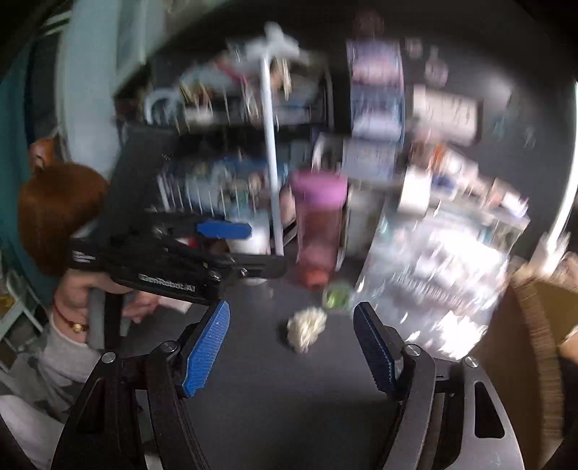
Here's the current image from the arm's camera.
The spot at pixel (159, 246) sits 5 inches from the camera.
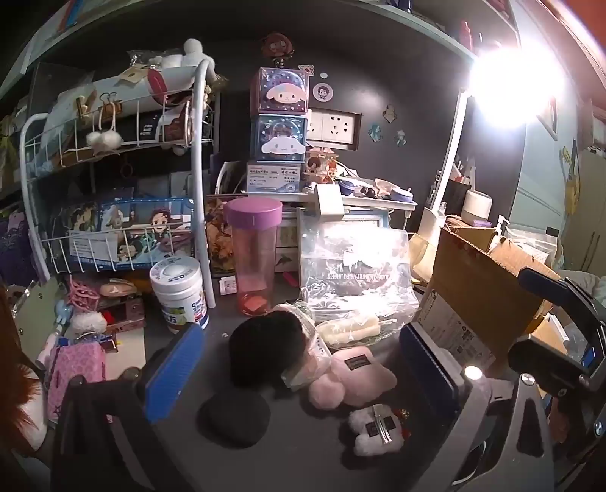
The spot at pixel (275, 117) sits 13 inches from the camera.
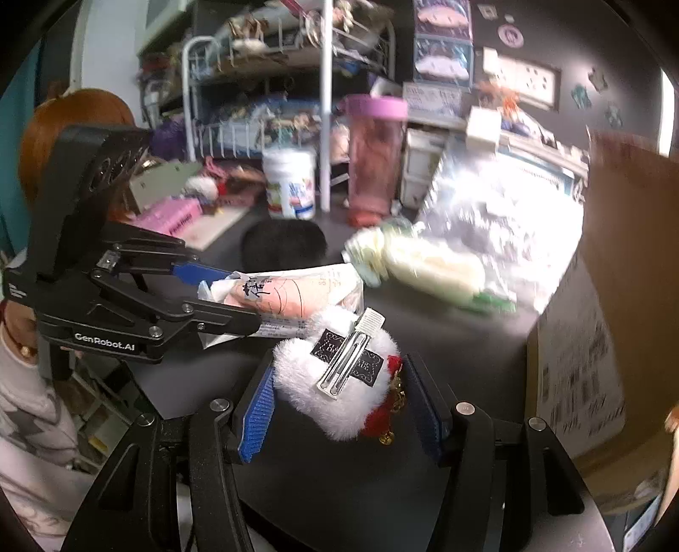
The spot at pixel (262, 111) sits 15 inches from the camera.
